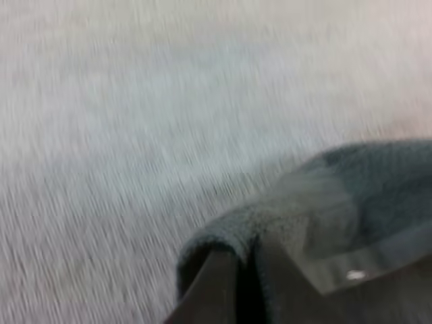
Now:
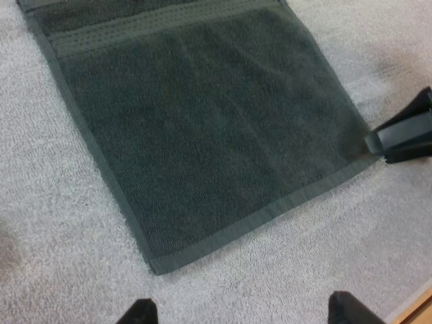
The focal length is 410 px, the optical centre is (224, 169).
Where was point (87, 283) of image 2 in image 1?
out of view
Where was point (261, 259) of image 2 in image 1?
out of view
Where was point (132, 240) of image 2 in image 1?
out of view
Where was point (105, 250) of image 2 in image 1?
out of view
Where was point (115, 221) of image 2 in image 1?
out of view
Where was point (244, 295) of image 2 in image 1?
out of view
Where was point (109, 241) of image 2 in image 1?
out of view
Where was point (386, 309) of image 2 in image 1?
out of view
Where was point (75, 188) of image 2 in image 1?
out of view
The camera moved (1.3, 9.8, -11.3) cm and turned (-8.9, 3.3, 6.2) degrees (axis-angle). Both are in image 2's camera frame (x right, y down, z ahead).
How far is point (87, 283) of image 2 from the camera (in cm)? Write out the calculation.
In image 1: out of view, so can't triangulate
Depth by eye ≈ 32.1 cm
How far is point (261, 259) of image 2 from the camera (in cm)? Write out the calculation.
In image 1: out of view, so can't triangulate
Depth by eye ≈ 37.6 cm
